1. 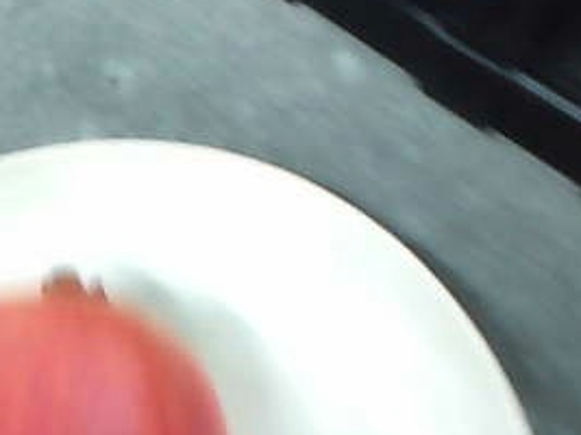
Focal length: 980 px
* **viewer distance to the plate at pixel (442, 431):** 21.6 centimeters
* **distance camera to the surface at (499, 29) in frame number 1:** 23.8 centimeters
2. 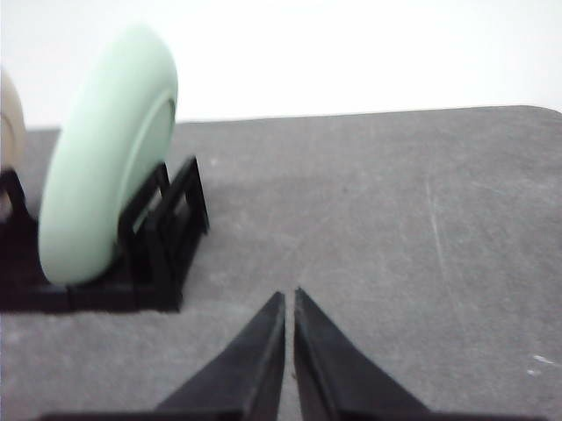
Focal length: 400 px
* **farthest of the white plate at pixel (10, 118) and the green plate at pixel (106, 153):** The white plate
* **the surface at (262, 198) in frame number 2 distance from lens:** 45.5 centimeters
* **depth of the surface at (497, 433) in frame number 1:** 20.7 centimeters
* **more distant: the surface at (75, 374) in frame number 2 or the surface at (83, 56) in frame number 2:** The surface at (83, 56) in frame number 2
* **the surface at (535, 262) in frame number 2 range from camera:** 33.2 centimeters
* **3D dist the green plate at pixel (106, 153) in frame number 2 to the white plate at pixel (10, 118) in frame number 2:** 19.4 centimeters
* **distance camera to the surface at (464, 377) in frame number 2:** 24.3 centimeters
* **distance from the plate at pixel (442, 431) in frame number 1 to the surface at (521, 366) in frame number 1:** 3.2 centimeters
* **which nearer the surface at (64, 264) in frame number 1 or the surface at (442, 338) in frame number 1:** The surface at (442, 338) in frame number 1
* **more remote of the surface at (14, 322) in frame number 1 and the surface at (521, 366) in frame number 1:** The surface at (521, 366) in frame number 1
